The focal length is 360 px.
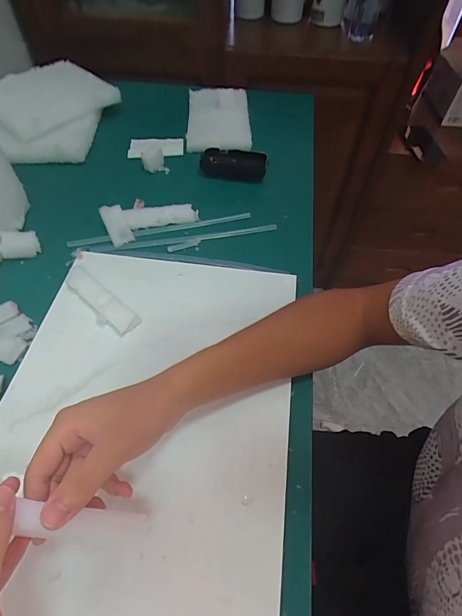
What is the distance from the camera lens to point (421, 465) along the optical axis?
0.365 meters

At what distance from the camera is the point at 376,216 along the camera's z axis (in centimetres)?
106.0

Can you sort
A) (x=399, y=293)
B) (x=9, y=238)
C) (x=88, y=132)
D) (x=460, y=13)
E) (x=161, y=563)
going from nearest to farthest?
(x=161, y=563) < (x=399, y=293) < (x=9, y=238) < (x=88, y=132) < (x=460, y=13)

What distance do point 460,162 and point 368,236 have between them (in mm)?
294

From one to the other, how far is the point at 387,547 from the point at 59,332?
1.511 ft

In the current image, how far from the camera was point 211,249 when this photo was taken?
53.3 centimetres

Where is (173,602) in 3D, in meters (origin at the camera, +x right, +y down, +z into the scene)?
(-0.046, 0.234, 0.285)

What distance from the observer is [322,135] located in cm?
95.4

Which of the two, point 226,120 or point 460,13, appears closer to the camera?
point 226,120

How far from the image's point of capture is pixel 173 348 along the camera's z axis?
41.7 centimetres

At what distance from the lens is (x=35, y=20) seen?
0.786 meters

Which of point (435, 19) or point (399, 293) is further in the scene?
point (435, 19)

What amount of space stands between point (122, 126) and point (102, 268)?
40.7 centimetres

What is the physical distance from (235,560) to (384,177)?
0.960m

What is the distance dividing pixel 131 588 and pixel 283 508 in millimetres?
139

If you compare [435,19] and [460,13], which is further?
[460,13]

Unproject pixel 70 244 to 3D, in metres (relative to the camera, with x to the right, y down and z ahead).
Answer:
(-0.229, -0.091, 0.514)

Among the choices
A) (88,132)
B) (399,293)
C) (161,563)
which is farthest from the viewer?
(88,132)

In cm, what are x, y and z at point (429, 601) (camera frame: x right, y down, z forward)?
(15.4, 22.7, 27.8)

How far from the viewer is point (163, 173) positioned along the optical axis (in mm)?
626

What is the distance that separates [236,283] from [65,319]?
0.216 m

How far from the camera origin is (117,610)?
28.1 centimetres

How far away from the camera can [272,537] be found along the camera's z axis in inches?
12.22
